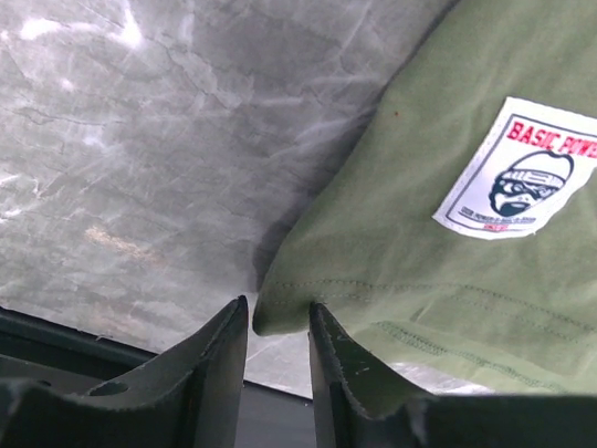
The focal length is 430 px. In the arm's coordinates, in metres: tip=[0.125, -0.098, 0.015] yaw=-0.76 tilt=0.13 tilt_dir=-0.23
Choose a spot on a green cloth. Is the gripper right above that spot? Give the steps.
Green cloth: at (543, 311)
Spot straight below the gripper: (276, 300)
Offset right in the picture ≈ 0.104 m
Offset up in the picture ≈ -0.017 m
Picture right, in the arm's axes = (cos(yaw), sin(yaw)) = (cos(-0.76), sin(-0.76)) = (0.725, -0.689)
Picture up, in the arm's axes = (-sin(yaw), cos(yaw)) = (0.689, 0.725)
Move = offset right × picture right + offset up × picture up = 0.104 × (0.725, -0.689) + (-0.017) × (0.689, 0.725) = (0.064, -0.084) m
New position = tip + move = (0.125, -0.098) + (0.064, -0.084) = (0.189, -0.182) m
Distance to move = √(0.064² + (-0.084)²) = 0.106 m
Lined up (within 0.02 m)? 0.106 ≥ 0.02, so no
